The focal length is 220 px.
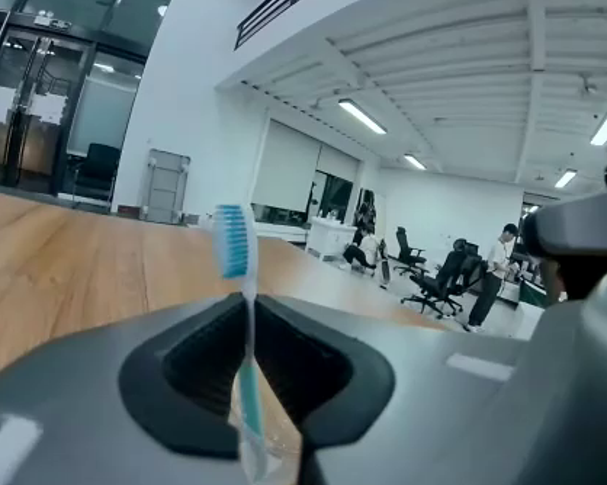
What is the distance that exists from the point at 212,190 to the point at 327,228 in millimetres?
2383

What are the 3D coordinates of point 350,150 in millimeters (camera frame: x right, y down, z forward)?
(1339, -2385, 5589)

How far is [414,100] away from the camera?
2.712m

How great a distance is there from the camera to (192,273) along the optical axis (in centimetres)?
40.7

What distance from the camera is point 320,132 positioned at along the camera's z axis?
186.51 inches

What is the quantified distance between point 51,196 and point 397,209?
302.47 inches

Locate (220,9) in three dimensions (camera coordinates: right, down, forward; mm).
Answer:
(-1206, -4006, 2254)

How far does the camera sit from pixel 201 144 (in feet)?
10.059

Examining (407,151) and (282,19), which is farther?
(407,151)

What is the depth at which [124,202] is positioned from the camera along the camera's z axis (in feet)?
8.450

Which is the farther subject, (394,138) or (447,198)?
(447,198)

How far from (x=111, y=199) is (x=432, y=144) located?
616.1 cm

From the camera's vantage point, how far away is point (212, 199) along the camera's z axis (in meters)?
3.574

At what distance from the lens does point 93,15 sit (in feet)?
3.768

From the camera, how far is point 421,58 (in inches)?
69.78

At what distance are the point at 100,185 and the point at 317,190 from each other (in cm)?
464.6

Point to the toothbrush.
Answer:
(247, 333)
